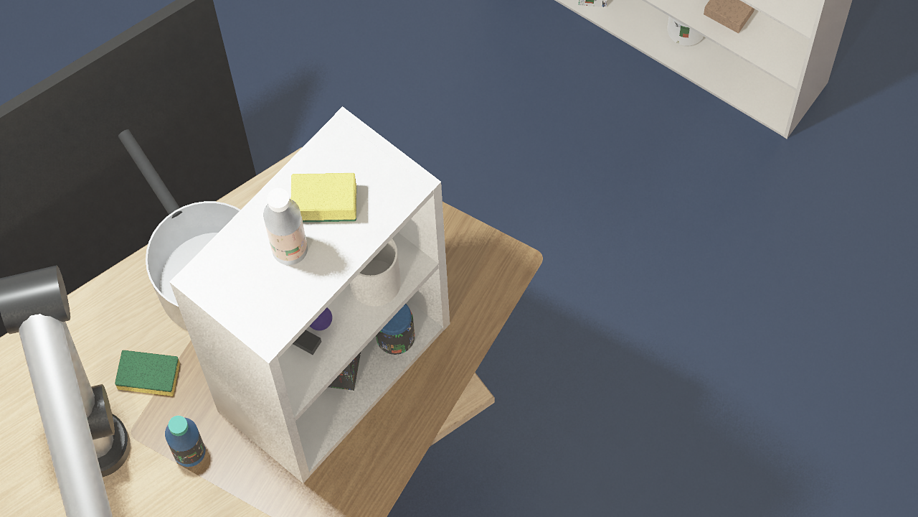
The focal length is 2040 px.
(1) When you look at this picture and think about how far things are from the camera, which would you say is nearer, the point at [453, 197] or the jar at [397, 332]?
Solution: the jar at [397, 332]
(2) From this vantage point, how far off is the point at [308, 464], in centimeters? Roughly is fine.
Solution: 333 centimetres
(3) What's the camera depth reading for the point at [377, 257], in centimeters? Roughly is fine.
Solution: 318 centimetres
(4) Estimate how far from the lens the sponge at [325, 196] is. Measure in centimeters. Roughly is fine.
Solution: 291 centimetres
